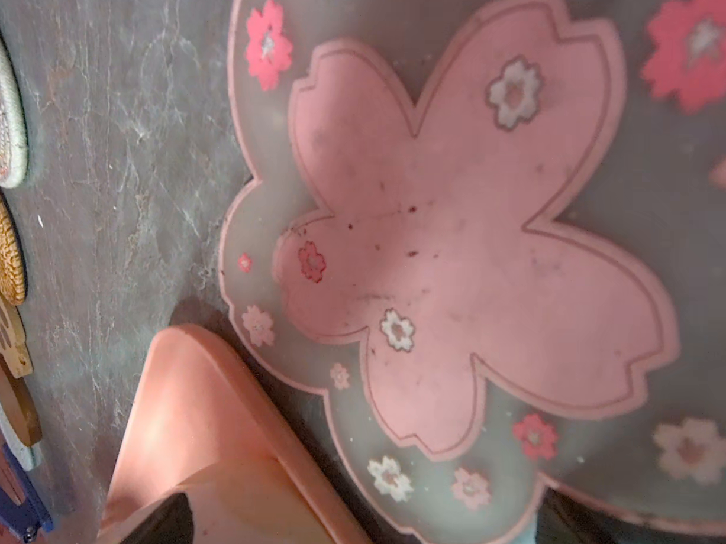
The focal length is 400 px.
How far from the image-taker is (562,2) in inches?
2.76

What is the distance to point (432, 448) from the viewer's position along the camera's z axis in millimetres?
108

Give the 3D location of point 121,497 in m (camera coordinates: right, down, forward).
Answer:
(-0.169, 0.149, 0.272)

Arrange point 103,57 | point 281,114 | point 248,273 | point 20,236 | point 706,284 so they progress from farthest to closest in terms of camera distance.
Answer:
point 20,236 > point 103,57 > point 248,273 > point 281,114 > point 706,284

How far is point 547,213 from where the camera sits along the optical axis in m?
0.078

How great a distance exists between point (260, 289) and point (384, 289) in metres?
0.052

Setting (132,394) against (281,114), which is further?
(132,394)

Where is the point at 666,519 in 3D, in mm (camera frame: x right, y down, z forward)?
(60, 46, 78)

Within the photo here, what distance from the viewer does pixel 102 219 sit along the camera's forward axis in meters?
0.200

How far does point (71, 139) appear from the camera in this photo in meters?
0.198

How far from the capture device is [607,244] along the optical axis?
0.239 feet

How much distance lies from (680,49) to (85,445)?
0.426 m

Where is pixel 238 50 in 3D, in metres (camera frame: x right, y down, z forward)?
(-0.036, -0.059, 0.117)

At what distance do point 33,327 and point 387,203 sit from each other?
371 millimetres

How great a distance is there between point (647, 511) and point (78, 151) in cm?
25.1

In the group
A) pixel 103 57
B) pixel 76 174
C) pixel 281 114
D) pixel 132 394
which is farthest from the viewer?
pixel 132 394

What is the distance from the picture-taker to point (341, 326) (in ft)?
0.387

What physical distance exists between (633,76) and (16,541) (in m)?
0.977

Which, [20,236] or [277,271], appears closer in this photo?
[277,271]

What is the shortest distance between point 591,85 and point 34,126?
0.893 ft

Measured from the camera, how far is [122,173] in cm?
17.5

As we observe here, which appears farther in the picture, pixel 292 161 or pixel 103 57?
pixel 103 57

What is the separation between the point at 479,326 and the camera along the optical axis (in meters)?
0.092
